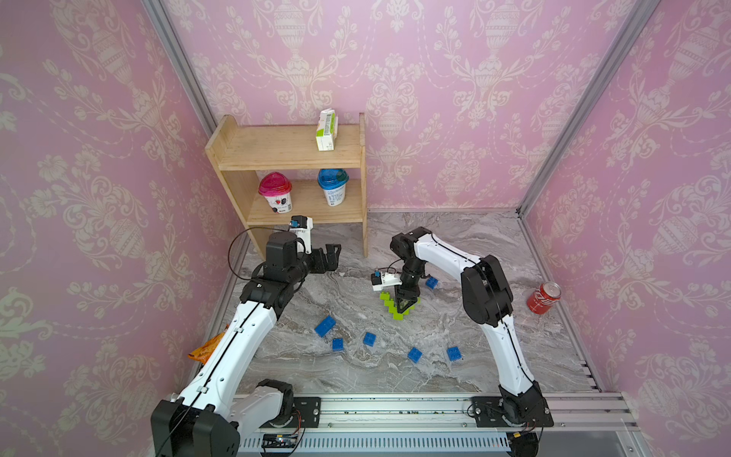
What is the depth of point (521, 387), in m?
0.64
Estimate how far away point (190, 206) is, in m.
0.86
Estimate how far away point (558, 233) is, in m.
1.04
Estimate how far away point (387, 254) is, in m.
1.09
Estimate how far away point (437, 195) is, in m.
1.20
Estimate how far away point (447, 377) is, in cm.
81.1
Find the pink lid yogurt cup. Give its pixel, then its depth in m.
(276, 186), 0.847 m
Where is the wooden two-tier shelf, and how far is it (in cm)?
(239, 163), 74.0 cm
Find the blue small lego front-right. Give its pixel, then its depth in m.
(454, 354), 0.835 m
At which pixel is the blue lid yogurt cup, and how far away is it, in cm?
(334, 181), 87.8 cm
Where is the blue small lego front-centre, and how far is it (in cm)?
(414, 354), 83.4 cm
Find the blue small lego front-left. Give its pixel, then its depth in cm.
(337, 344), 85.5 cm
